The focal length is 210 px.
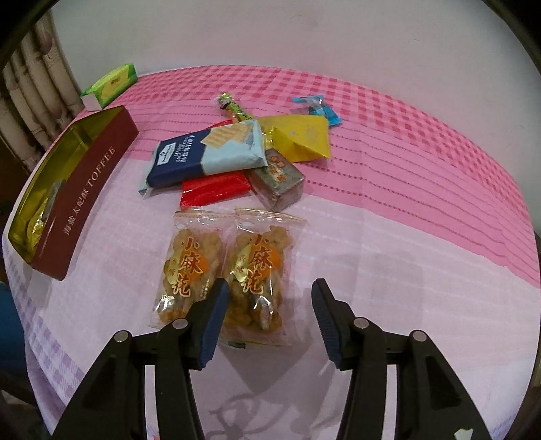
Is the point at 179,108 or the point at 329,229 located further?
the point at 179,108

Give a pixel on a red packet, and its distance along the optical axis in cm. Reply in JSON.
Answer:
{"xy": [216, 191], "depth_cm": 16.9}

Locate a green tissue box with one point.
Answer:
(110, 86)

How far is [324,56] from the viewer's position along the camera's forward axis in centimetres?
26.1

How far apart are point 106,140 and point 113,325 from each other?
0.679ft

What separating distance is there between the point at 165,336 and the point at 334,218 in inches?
5.77

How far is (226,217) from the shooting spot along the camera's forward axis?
16.7cm

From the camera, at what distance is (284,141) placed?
0.18 meters

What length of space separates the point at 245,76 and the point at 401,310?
40.4 centimetres

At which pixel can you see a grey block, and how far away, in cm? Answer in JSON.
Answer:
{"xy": [281, 179], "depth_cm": 15.5}

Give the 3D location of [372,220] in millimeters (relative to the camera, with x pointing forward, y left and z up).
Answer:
(164, -90, 7)

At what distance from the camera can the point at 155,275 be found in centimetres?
14.7

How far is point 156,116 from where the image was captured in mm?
250

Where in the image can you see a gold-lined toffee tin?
(91, 183)

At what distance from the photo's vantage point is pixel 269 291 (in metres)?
0.12

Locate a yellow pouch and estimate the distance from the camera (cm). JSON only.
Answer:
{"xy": [304, 139], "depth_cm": 18.0}

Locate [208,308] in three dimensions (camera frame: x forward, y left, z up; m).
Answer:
(0.087, 0.028, -0.036)

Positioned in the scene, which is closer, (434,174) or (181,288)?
(181,288)

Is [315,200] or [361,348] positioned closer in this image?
[361,348]

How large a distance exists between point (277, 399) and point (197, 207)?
163 millimetres

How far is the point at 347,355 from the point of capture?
6.3cm

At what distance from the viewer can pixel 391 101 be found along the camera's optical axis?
0.26m
